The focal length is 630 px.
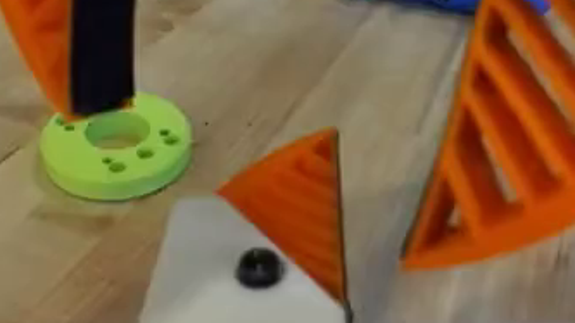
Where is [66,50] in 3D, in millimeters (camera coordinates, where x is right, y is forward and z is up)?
(-58, 171, 30)

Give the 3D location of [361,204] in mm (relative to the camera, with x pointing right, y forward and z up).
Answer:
(47, 396, -27)

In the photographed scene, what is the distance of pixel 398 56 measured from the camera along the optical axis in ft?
1.744

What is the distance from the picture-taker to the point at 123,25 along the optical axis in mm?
177

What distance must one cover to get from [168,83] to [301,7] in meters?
0.172

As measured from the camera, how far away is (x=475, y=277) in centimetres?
35.8

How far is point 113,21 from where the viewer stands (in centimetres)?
17.4

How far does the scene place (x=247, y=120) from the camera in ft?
1.479

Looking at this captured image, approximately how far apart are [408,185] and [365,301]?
0.323ft

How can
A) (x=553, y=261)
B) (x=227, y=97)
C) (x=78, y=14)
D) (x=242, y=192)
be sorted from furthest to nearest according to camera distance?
(x=227, y=97)
(x=553, y=261)
(x=78, y=14)
(x=242, y=192)

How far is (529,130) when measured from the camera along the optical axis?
119 mm

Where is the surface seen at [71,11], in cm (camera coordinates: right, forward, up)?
(-5.6, 16.6, 3.9)

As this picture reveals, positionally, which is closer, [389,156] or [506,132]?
[506,132]

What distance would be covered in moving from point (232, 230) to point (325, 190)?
0.025 metres

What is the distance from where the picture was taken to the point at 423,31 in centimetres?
57.0

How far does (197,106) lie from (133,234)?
0.124 m

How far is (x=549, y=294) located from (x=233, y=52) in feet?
0.991

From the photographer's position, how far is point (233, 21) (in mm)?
555

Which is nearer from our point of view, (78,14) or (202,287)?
(202,287)

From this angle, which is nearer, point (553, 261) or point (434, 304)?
point (434, 304)

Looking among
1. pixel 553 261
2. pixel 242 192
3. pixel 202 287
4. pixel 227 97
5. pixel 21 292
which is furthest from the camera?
pixel 227 97

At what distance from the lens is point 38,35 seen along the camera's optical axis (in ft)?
0.560

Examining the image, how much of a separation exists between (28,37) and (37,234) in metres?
0.216
